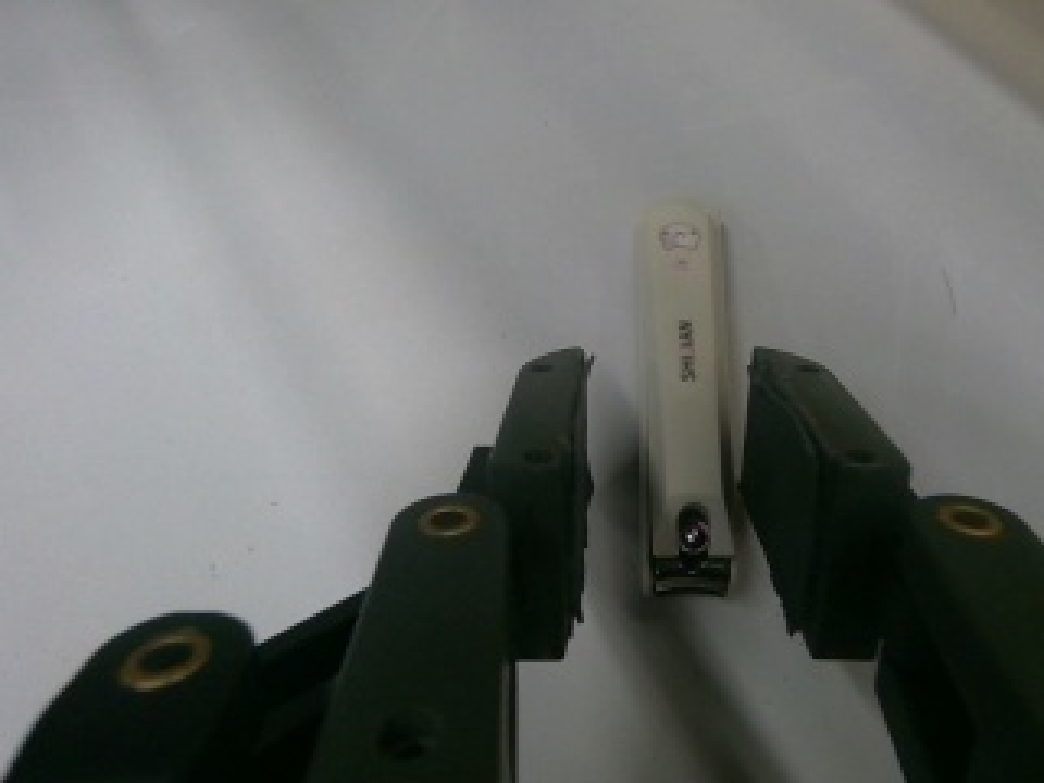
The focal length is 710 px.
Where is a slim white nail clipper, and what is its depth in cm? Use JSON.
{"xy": [686, 458], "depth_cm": 9.4}
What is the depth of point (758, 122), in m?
0.15
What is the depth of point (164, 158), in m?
0.15
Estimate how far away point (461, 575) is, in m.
0.06
